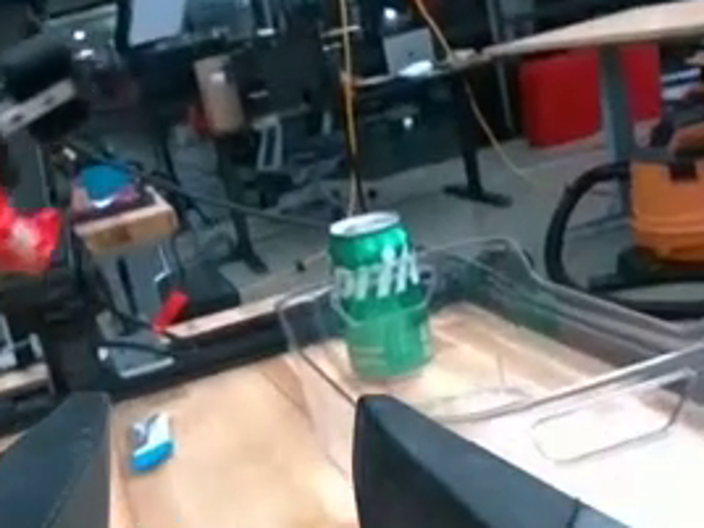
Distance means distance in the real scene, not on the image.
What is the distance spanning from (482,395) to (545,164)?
436.5 centimetres

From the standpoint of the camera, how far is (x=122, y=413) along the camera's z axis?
0.721m

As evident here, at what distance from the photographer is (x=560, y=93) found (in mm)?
4986

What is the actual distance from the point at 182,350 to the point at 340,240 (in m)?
0.213

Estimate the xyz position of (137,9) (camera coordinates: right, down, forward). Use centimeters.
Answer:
(-107.5, -128.4, 423.9)

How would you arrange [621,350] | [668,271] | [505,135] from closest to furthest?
[621,350] < [668,271] < [505,135]

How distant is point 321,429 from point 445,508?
53.8 centimetres

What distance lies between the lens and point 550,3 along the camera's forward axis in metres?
4.852

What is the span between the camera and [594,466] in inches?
15.36

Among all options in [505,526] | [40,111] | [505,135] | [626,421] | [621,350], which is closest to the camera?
[505,526]

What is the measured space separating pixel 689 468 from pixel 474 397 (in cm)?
22.2

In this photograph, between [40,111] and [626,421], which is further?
[40,111]

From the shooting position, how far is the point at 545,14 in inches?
191.38

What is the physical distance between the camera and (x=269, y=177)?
4442 millimetres

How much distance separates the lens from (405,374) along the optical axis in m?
0.677

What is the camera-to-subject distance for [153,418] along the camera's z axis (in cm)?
67.2

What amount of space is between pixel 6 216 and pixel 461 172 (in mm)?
4626

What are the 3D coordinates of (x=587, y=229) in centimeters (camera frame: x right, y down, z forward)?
(96.0, -13.9, 389.4)

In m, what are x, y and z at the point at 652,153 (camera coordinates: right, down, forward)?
(1.052, -0.392, 3.374)

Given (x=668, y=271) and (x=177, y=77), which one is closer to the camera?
(x=668, y=271)

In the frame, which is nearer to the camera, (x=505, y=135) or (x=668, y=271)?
(x=668, y=271)

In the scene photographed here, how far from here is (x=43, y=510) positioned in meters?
0.069

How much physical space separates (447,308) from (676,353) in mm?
409
